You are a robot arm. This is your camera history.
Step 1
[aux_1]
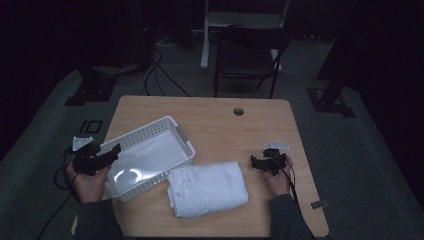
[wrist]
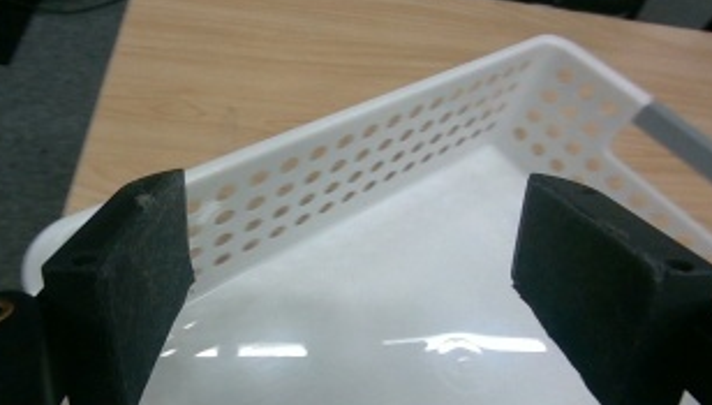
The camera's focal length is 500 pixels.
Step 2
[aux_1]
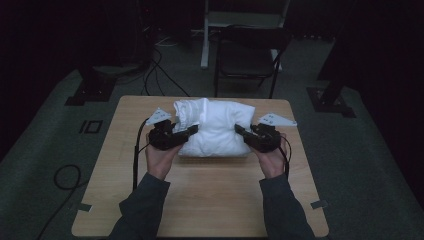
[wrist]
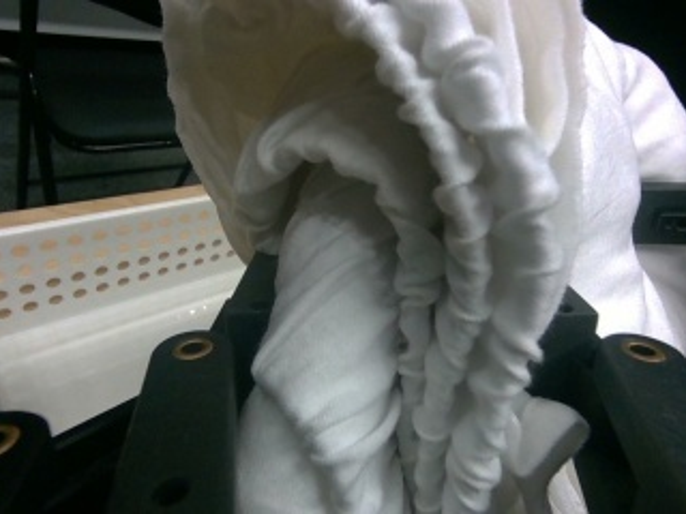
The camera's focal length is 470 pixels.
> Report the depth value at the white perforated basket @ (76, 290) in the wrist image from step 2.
321 mm from the camera.
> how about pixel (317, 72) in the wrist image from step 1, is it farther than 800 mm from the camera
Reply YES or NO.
NO
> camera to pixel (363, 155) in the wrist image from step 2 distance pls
65 mm from the camera.
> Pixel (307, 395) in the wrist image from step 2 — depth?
That's 65 mm.
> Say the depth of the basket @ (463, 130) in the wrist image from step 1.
About 306 mm.
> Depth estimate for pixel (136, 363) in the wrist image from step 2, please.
About 319 mm.
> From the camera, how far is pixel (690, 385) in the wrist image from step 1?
Looks like 77 mm.
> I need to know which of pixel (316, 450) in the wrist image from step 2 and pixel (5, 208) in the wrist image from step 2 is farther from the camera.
Pixel (5, 208) in the wrist image from step 2, it's more distant.
